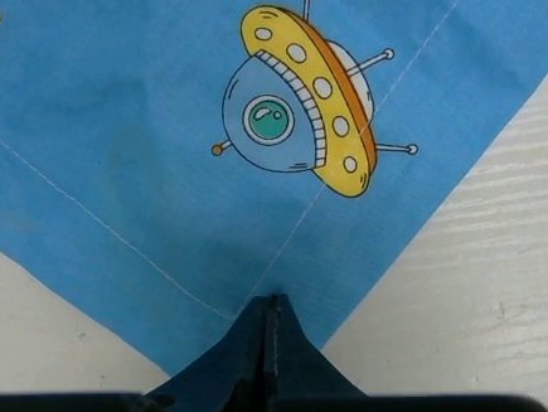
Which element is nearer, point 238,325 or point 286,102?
point 238,325

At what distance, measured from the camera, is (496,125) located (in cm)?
13.2

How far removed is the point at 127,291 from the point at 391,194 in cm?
8.4

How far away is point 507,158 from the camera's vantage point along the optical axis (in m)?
0.133

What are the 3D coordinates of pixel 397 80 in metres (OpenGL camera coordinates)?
(0.033, 0.033, -0.134)

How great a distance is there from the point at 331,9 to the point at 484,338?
0.101 metres

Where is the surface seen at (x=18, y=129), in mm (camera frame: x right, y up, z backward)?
(-75, 23, -150)

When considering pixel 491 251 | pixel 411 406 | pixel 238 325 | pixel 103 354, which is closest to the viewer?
pixel 411 406

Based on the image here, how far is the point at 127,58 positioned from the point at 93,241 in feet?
0.178

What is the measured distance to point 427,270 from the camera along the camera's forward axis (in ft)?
0.458

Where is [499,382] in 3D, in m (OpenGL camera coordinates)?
(0.067, -0.052, -0.141)

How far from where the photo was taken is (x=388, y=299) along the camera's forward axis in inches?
5.61

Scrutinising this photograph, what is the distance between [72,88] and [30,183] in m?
0.031

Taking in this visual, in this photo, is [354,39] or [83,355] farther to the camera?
[83,355]

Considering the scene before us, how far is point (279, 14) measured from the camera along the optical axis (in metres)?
0.136

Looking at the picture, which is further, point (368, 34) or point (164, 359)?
point (164, 359)

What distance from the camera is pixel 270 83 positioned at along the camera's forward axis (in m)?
0.139

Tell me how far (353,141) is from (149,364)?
9.3 cm

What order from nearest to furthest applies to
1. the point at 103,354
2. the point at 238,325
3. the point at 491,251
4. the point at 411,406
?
the point at 411,406
the point at 238,325
the point at 491,251
the point at 103,354

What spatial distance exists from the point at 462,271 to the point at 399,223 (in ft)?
0.074

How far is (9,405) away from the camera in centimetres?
3.3

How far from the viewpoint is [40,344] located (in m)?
0.160

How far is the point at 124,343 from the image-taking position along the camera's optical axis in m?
0.156
